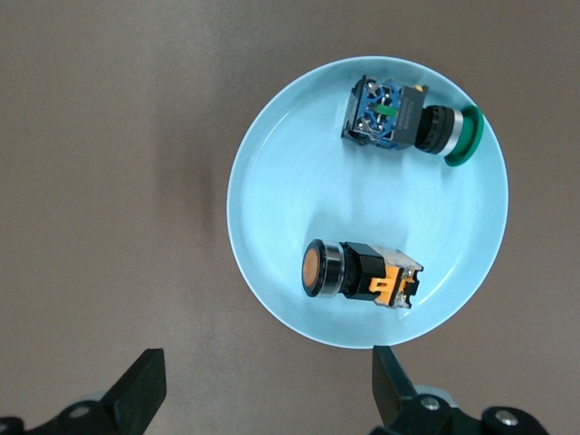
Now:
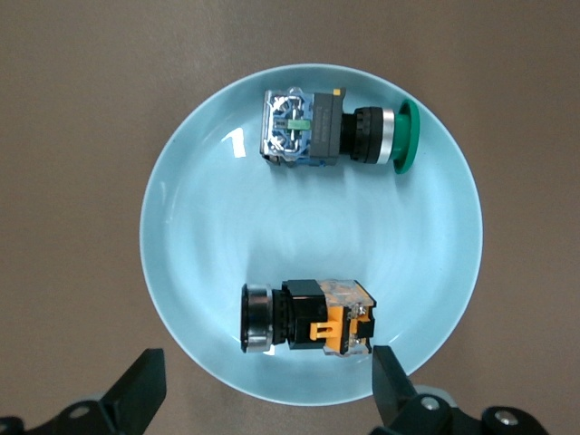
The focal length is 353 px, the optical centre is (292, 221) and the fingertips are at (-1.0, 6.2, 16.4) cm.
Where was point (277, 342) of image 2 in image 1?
[341, 290]
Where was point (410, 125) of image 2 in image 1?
[476, 129]
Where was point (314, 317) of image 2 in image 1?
[377, 273]
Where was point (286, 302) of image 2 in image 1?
[352, 258]
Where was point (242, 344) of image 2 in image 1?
[314, 289]
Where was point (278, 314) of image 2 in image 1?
[347, 268]
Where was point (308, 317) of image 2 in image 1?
[372, 273]
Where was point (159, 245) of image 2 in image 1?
[238, 197]
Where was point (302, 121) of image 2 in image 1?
[389, 108]
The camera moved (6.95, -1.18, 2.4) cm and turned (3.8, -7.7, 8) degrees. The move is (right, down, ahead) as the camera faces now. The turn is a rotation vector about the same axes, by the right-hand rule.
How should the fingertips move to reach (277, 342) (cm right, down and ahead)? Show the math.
Match in image 1: (341, 290)
Lens distortion: small
Without the rotation = (341, 290) rotated by (-3.8, 7.7, -8) degrees = (403, 306)
Shift in x = 403 − 277 = 126 px
Pixels from centre = 403 − 292 = 111 px
Depth = (focal length × move right − pixels from centre × move ahead) ÷ shift = (353 × 6.95 − 111 × 2.4) ÷ 126 = (2453.35 − 266.4) ÷ 126 = 2186.95 ÷ 126 = 17.4 cm
Right of the camera = (x − centre x) × depth ÷ focal length = (277 − 292) × 17.4 ÷ 353 = -0.7 cm
Down from the camera = (y − centre y) × depth ÷ focal length = (342 − 221) × 17.4 ÷ 353 = 6.0 cm
From the fingertips = (right, down, depth) − fingertips = (-0.7, 6.0, 17.4) − (-1.0, 6.2, 16.4) = (0.3, -0.2, 1.0) cm
If I closed now, would that point be between the fingertips? maybe
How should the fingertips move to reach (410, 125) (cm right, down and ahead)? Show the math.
Match in image 1: (476, 129)
Lens distortion: small
Without the rotation = (476, 129) rotated by (-3.8, 7.7, -8) degrees = (522, 118)
Shift in x = 522 − 410 = 112 px
Pixels from centre = 522 − 292 = 230 px
Depth = (focal length × move right − pixels from centre × move ahead) ÷ shift = (353 × 6.95 − 230 × 2.4) ÷ 112 = (2453.35 − 552) ÷ 112 = 1901.35 ÷ 112 = 17.0 cm
Right of the camera = (x − centre x) × depth ÷ focal length = (410 − 292) × 17.0 ÷ 353 = 5.7 cm
Down from the camera = (y − centre y) × depth ÷ focal length = (125 − 221) × 17.0 ÷ 353 = -4.6 cm
From the fingertips = (right, down, depth) − fingertips = (5.7, -4.6, 17.0) − (-1.0, 6.2, 16.4) = (6.7, -10.8, 0.6) cm
If I closed now, would that point be between the fingertips? no
